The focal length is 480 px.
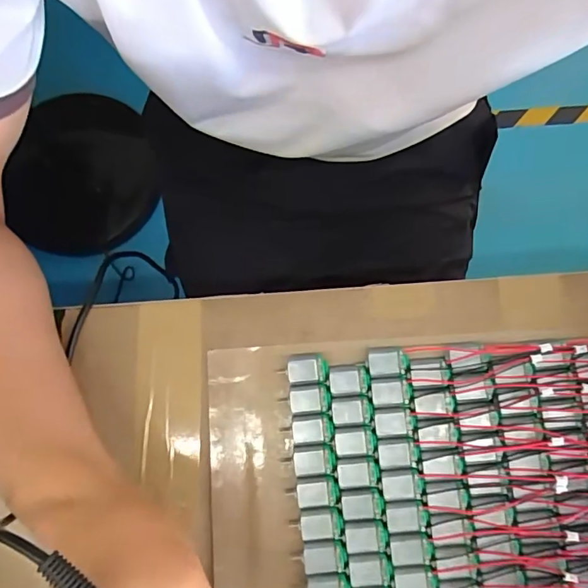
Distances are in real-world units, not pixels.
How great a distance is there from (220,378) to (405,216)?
0.316 m

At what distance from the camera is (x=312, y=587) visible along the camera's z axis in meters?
0.298

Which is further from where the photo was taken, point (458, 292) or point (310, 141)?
point (310, 141)

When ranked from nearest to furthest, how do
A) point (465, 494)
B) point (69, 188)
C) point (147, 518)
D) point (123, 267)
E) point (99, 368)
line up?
1. point (147, 518)
2. point (465, 494)
3. point (99, 368)
4. point (123, 267)
5. point (69, 188)

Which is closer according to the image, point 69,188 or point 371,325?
point 371,325

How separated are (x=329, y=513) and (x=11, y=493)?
18.2cm

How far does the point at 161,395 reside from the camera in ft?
1.086

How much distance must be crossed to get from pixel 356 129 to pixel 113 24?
7.10 inches

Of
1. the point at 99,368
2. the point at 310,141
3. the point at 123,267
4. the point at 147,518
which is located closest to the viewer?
the point at 147,518

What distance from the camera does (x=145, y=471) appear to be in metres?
0.321

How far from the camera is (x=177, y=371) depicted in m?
0.335

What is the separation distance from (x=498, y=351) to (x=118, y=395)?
260 millimetres

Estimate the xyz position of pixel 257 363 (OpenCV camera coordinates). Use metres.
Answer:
(-0.025, 0.048, 0.335)

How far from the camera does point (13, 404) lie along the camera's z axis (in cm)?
27.1

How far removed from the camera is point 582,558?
30.0 centimetres

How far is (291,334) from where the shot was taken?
0.338m

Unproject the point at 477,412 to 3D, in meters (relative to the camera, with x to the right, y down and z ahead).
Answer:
(0.120, 0.077, 0.312)

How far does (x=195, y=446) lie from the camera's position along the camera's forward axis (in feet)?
1.066

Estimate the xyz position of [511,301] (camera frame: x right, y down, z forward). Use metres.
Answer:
(0.154, 0.005, 0.339)

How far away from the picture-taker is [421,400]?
31.4 centimetres

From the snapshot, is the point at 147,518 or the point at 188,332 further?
the point at 188,332

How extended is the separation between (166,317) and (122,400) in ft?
0.211

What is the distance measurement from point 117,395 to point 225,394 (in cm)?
7.6
